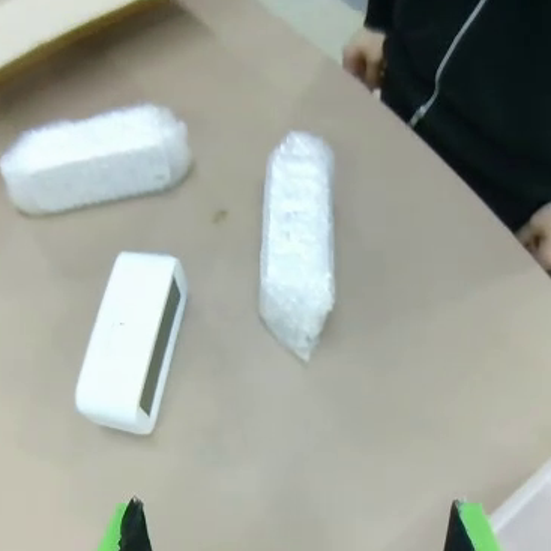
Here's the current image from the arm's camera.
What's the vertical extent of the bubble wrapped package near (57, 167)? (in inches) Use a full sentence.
The bubble wrapped package near (57, 167) rises 3.1 inches from the table.

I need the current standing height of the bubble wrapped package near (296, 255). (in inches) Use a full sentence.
As it sits, the bubble wrapped package near (296, 255) is 3.3 inches tall.

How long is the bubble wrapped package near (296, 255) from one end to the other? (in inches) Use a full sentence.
At full length, the bubble wrapped package near (296, 255) measures close to 7.6 inches.

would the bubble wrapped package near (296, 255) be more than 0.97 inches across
Yes.

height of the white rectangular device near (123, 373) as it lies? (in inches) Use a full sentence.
In this pose, the height of the white rectangular device near (123, 373) is 2.9 inches.

